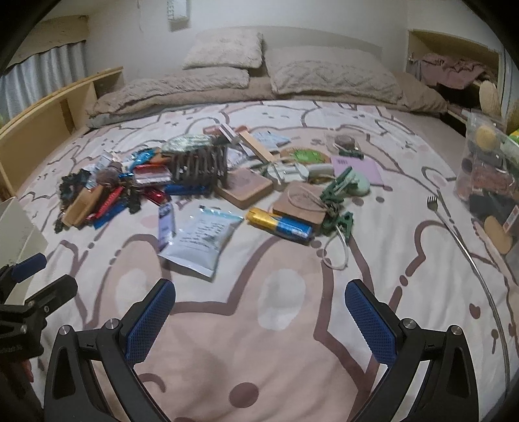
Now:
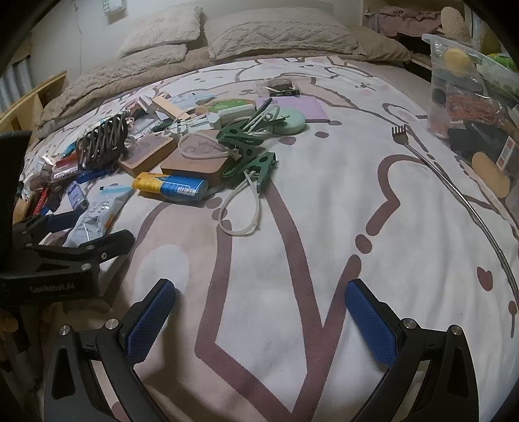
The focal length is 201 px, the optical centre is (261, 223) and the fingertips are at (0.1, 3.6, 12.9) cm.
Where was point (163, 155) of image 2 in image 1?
[263, 193]
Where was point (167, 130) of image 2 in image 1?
[263, 171]
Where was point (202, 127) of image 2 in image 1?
[295, 177]
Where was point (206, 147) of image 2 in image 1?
[308, 200]
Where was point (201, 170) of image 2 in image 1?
[309, 220]
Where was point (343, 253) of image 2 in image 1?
[393, 285]
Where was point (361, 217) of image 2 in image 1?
[403, 264]
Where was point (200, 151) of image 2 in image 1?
[304, 203]
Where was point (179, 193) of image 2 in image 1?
[293, 233]
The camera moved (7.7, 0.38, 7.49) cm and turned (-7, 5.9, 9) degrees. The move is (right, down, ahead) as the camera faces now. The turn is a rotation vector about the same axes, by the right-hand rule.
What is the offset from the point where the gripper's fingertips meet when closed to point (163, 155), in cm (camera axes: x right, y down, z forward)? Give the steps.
In image 1: (263, 193)
Lens distortion: too large to triangulate
Depth ≈ 19.8 cm
Right of the camera ≈ -11.0 cm
Down from the camera ≈ -7.7 cm
Offset = (right, down, depth) - fingertips = (-11.0, -7.7, 19.8) - (0.1, 3.6, 12.9) = (-11.1, -11.3, 6.9) cm
Would the fingertips close on that exact spot? no
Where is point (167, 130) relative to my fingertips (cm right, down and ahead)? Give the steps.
In image 1: (263, 171)
Lens distortion: too large to triangulate
Depth ≈ 22.1 cm
Right of the camera ≈ -12.2 cm
Down from the camera ≈ -12.1 cm
Offset = (right, down, depth) - fingertips = (-12.2, -12.1, 22.1) - (0.1, 3.6, 12.9) = (-12.3, -15.7, 9.2) cm
Would the fingertips close on that exact spot? no
